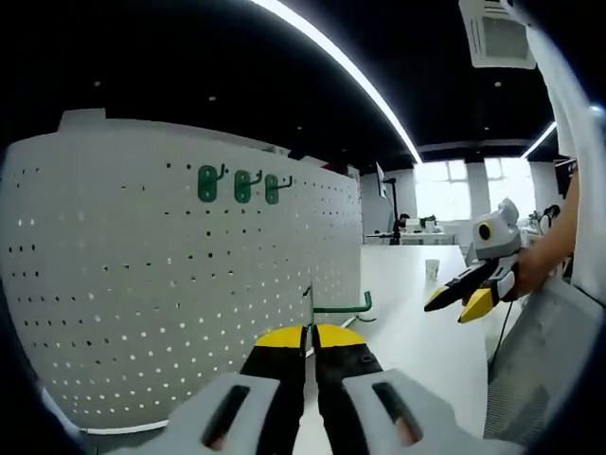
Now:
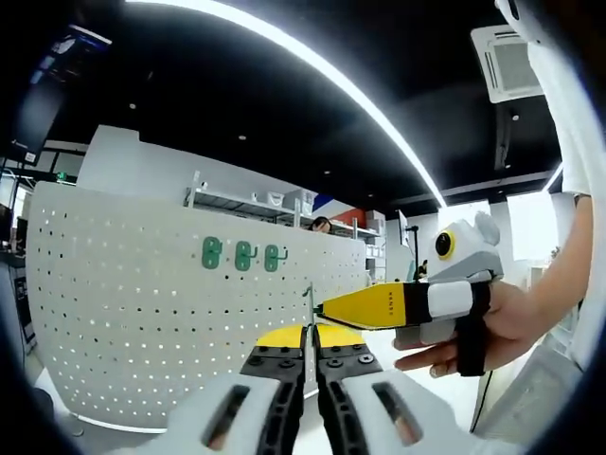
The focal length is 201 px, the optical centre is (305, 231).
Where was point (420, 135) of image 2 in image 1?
[397, 91]
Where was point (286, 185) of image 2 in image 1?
[259, 143]
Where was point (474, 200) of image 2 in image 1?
[451, 158]
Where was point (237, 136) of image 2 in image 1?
[207, 98]
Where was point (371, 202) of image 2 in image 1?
[345, 157]
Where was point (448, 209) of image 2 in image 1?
[423, 166]
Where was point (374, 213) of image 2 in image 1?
[348, 168]
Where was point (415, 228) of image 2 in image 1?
[392, 181]
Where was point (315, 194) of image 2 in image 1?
[288, 151]
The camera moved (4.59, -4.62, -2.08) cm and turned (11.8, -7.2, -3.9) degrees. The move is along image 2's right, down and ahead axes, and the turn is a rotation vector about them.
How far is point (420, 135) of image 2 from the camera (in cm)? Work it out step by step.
Match in image 1: (397, 91)
Lens distortion: too large to triangulate
Estimated depth ≈ 247.5 cm
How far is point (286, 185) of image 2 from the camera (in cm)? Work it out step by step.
Match in image 1: (259, 143)
Lens distortion: too large to triangulate
Estimated depth ≈ 362.4 cm
